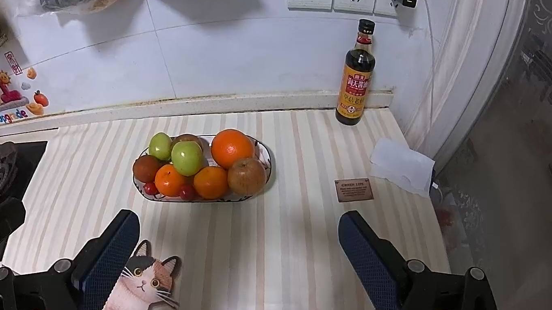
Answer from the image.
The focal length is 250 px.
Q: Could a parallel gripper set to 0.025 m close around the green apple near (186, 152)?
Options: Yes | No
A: No
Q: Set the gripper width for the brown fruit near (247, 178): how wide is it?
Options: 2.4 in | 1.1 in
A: 2.4 in
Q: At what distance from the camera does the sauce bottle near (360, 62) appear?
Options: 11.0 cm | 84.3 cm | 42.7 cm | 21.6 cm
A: 42.7 cm
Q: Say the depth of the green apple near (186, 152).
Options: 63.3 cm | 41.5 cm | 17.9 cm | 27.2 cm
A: 41.5 cm
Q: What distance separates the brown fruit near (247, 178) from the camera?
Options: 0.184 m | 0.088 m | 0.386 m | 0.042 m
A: 0.386 m
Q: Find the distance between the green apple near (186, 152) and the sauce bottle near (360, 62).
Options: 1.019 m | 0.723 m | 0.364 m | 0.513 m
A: 0.364 m
